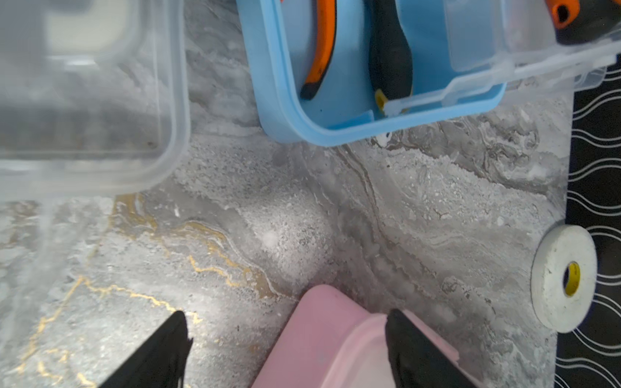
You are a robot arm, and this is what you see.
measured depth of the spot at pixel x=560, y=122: 34.8 centimetres
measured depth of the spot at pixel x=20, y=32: 11.4 centimetres
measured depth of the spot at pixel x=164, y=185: 14.8 centimetres
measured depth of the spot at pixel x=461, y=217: 26.6 centimetres
